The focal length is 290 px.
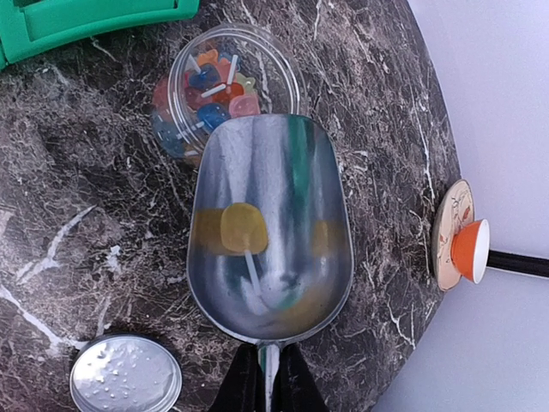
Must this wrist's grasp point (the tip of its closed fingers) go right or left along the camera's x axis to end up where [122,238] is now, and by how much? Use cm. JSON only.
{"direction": "left", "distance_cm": 9.4}

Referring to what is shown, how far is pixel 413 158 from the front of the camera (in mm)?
370

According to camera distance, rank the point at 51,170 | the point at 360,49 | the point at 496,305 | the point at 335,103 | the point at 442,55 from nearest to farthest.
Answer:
the point at 51,170
the point at 335,103
the point at 360,49
the point at 442,55
the point at 496,305

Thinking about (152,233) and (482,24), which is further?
(482,24)

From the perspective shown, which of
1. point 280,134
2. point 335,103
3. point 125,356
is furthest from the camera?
point 335,103

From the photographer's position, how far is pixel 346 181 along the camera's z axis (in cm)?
29.0

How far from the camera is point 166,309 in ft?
0.638

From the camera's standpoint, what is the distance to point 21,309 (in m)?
0.135

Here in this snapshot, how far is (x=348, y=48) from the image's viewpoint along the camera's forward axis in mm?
283

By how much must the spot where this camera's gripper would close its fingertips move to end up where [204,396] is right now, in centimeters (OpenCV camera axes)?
(-5.4, 11.2, 12.2)

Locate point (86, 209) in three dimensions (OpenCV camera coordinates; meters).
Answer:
(-0.112, 0.002, 0.160)

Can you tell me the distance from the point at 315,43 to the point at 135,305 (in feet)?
0.905

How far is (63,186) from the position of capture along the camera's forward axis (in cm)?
15.1

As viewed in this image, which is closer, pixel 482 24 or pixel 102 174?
pixel 102 174

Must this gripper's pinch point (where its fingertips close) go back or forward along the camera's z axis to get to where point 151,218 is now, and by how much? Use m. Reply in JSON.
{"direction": "forward", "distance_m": 0.092}

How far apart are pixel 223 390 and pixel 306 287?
0.042m

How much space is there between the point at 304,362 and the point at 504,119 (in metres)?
0.556

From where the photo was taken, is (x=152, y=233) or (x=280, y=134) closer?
(x=280, y=134)

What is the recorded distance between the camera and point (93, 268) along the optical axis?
0.539ft

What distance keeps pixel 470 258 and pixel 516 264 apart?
0.263m

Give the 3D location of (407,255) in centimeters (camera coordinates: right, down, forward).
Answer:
(19.8, 6.9, 37.9)

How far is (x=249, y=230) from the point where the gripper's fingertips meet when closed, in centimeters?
4.5

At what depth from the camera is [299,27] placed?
0.243 metres

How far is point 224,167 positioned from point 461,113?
538 millimetres

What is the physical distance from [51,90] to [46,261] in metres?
0.106

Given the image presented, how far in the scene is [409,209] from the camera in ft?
1.224

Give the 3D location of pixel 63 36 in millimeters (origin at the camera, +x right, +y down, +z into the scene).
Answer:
(-108, -90, 113)
